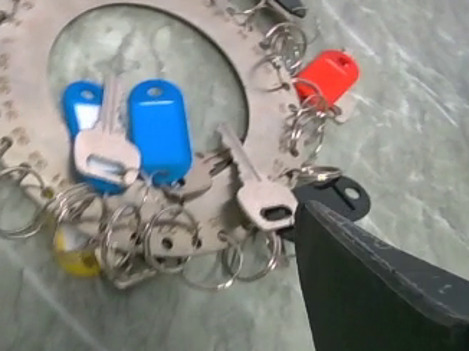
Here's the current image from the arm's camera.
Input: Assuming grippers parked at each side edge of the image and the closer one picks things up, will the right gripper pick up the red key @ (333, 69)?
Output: yes
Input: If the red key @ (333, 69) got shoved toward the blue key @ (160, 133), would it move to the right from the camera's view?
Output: no
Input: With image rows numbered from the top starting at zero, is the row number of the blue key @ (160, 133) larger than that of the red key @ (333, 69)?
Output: yes
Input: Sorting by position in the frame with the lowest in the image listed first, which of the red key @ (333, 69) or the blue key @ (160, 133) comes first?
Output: the blue key
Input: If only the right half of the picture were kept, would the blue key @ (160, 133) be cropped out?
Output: yes
